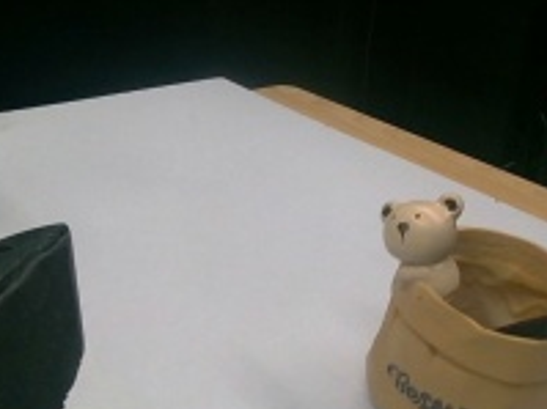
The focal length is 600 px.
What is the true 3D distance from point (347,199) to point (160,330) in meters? approximately 0.195 meters
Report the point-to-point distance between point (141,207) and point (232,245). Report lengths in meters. approximately 0.084 meters
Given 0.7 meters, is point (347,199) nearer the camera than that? yes
